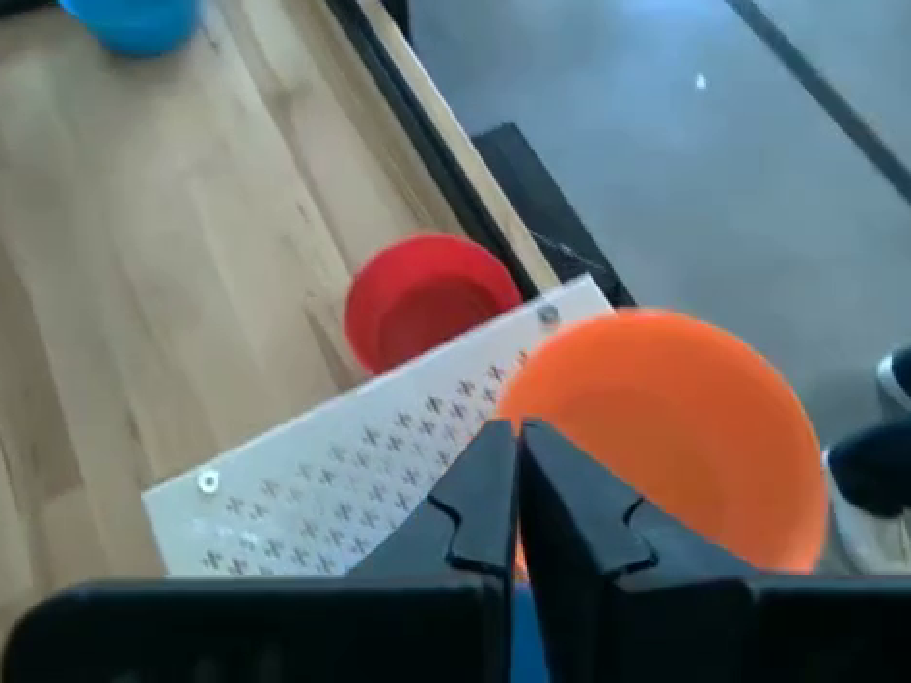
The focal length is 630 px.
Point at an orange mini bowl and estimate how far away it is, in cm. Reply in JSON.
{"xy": [649, 384], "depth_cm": 24.6}
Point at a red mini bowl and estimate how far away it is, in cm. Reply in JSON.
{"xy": [435, 286], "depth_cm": 46.8}
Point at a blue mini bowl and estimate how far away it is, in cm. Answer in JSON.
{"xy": [143, 20], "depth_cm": 52.3}
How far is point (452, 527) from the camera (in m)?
0.07
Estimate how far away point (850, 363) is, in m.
1.32
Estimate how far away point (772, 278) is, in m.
1.39
